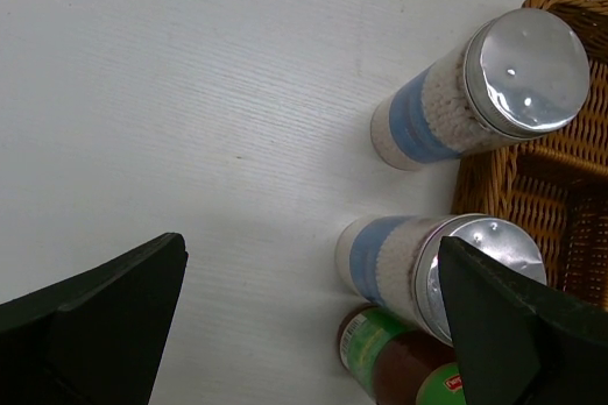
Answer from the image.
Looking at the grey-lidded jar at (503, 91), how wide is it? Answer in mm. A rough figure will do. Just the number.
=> 52
